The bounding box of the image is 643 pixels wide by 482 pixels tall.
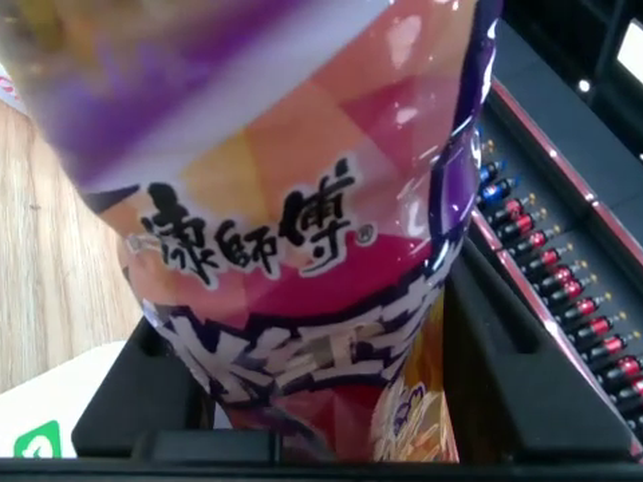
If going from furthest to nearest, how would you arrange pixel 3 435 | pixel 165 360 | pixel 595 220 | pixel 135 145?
pixel 595 220, pixel 3 435, pixel 165 360, pixel 135 145

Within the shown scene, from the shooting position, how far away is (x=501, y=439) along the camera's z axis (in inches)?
2.73

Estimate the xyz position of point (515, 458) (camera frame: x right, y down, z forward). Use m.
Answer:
(0.028, 0.031, 0.065)

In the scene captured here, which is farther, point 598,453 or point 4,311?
point 4,311

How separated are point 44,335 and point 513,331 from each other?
0.601ft

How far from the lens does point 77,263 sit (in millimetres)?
216

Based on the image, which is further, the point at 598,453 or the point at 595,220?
the point at 595,220

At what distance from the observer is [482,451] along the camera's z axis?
0.077 metres

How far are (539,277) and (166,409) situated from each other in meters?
2.036

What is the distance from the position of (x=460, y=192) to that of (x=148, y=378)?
58 millimetres

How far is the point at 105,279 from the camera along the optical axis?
228 mm

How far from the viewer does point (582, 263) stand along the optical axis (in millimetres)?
1864

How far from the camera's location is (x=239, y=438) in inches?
2.42

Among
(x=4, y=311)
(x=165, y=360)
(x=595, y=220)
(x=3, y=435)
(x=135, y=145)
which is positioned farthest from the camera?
(x=595, y=220)

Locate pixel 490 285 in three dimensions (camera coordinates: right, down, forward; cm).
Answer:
(3.3, 0.9, 8.8)

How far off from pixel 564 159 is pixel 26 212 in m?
2.247

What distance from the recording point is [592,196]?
194.6 cm

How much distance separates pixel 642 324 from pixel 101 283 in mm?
2031

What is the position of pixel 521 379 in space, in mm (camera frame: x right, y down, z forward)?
(32, 22, 72)

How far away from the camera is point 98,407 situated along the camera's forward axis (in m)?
0.067

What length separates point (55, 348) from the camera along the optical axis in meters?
0.180

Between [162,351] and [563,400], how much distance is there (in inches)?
2.64
